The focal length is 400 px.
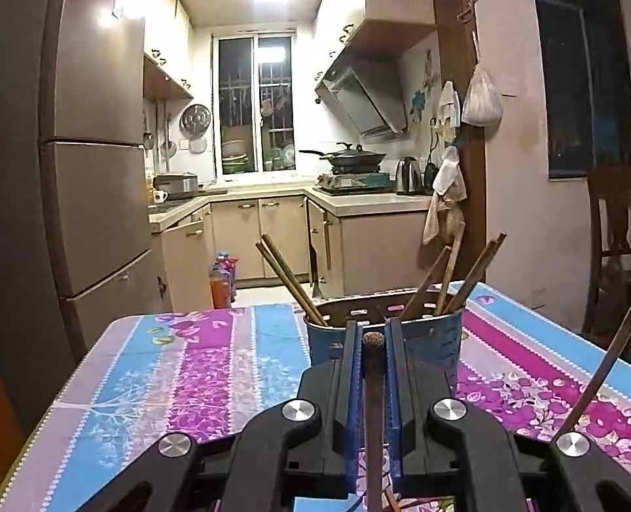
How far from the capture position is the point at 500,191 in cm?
155.6

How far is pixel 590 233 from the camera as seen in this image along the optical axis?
170.2cm

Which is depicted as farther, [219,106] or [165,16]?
[219,106]

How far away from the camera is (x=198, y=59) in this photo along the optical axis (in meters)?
3.255

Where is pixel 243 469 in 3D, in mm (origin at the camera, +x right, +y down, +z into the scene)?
(-14, 39, 67)

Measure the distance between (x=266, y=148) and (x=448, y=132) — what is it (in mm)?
2358

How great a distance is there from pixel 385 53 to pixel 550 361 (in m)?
2.182

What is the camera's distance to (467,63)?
1444mm

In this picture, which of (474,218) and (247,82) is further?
(247,82)

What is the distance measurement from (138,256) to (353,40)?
1568mm

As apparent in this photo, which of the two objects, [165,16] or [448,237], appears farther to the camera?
[165,16]

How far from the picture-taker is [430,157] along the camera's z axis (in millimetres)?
1999

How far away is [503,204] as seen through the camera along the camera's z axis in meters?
1.573

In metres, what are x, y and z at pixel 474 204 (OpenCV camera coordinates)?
(0.665, -0.214, 1.596)

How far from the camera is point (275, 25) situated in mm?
3301

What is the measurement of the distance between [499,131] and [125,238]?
4.805 ft

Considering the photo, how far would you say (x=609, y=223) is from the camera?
164.1 centimetres

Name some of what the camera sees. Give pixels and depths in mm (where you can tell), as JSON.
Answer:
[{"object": "brown chopstick", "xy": [372, 466]}, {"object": "flowered tablecloth", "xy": [188, 390], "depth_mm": 500}, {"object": "blue perforated utensil holder", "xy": [439, 350], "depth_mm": 351}, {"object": "chair", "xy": [609, 224], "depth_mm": 1642}]
